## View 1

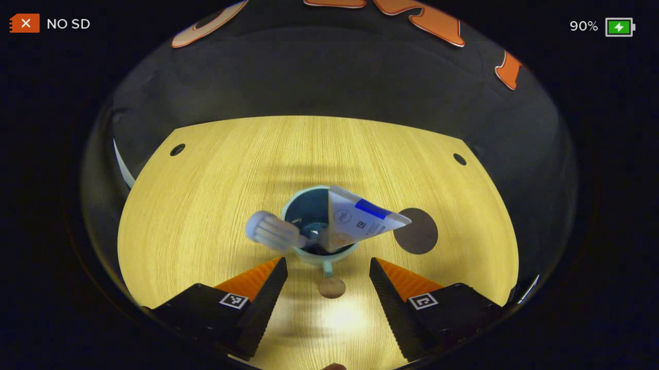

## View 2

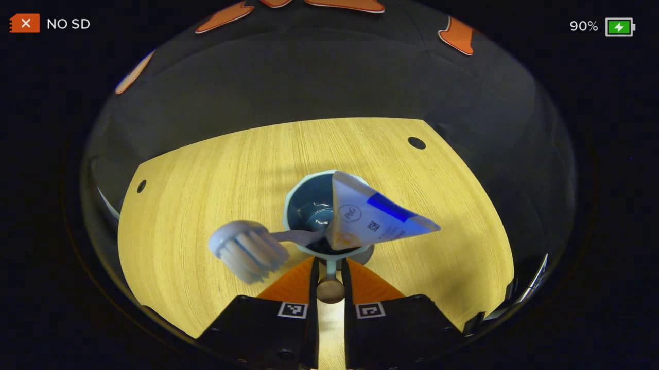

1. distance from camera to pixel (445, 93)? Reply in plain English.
That's 25.1 cm.
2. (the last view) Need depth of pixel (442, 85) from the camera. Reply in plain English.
I'd estimate 23.8 cm.
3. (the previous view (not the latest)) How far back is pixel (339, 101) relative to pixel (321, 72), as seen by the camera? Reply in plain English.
Pixel (339, 101) is farther by 8.7 cm.
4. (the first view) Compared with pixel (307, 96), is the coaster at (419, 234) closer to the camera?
Yes.
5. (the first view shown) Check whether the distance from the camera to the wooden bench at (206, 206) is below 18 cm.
No.
